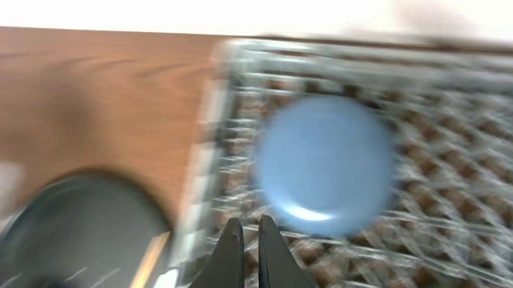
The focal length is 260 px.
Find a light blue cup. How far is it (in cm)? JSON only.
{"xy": [323, 171], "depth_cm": 32.0}
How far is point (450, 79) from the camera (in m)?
0.370
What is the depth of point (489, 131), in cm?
37.4
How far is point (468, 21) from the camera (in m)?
0.377
